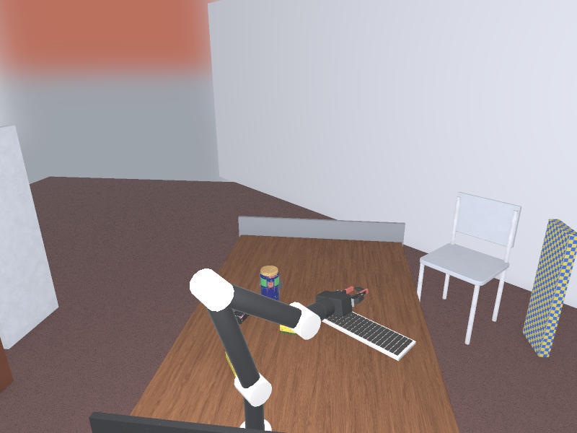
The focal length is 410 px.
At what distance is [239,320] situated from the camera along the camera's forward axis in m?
1.646

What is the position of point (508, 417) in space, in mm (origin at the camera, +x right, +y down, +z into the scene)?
(1122, 1026, 2074)

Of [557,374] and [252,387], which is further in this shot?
[557,374]

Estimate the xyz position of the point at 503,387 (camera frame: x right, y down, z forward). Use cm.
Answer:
(119.9, 95.3, 226.7)

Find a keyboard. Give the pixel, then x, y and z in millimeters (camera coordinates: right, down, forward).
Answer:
(372, 334), at (322, 452, 1557)

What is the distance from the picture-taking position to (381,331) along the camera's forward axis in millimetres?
1573

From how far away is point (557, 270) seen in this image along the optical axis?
2.322m

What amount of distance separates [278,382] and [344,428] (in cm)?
27.0

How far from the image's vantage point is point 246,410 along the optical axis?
108.5cm

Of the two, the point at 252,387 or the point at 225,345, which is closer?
the point at 225,345

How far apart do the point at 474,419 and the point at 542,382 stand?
0.551 metres

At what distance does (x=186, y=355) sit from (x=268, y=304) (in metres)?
0.666

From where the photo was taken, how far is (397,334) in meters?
1.556

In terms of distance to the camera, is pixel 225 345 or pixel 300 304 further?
pixel 300 304

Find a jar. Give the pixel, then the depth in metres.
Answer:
(270, 281), 1.743 metres

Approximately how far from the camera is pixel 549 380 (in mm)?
2311

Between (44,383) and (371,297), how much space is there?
1.925m

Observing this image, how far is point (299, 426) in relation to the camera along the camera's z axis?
1.186 metres

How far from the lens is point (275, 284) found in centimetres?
175.8
